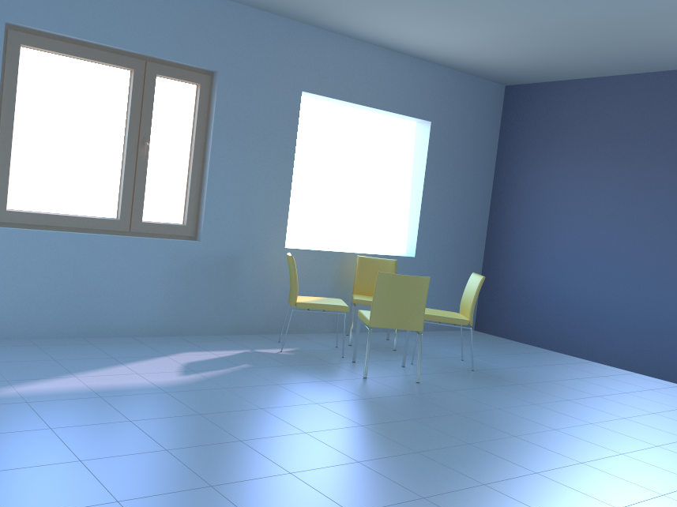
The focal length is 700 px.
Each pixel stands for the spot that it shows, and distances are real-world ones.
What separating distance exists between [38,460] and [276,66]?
3.66m

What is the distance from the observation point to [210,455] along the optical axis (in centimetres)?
285

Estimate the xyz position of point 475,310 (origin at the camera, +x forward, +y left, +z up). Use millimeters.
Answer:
(7228, -1406, -587)

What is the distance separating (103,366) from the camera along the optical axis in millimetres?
4056

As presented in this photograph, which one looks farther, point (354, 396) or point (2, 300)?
point (2, 300)

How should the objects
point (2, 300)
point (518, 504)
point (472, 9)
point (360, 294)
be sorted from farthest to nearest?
point (360, 294)
point (472, 9)
point (2, 300)
point (518, 504)

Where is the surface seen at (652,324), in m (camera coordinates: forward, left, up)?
(5.81, -2.56, -0.58)

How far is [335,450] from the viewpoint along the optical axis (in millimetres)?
3095

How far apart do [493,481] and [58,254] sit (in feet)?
10.2

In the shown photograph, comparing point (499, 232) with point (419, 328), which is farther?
point (499, 232)

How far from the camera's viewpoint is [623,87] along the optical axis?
6118 mm

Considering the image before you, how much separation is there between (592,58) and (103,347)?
433 centimetres

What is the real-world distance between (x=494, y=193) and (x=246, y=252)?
2.91m

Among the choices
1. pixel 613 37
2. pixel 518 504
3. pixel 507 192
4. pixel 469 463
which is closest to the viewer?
pixel 518 504

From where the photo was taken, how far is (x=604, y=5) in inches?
173

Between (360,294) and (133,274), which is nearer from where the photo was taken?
(133,274)

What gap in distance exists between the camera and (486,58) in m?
6.04

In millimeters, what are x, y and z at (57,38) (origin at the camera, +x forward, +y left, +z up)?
(4471, 1818, 1392)

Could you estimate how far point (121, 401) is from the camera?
11.2 feet

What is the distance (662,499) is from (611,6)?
9.66 feet

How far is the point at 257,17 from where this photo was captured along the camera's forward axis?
17.3 feet

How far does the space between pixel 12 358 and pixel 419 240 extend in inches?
150

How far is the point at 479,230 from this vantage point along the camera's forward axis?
23.3ft
